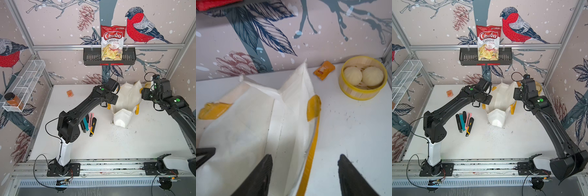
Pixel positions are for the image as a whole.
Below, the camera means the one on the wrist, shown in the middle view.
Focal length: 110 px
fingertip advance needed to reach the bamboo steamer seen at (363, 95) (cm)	31.0
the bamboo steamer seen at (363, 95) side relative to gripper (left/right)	right
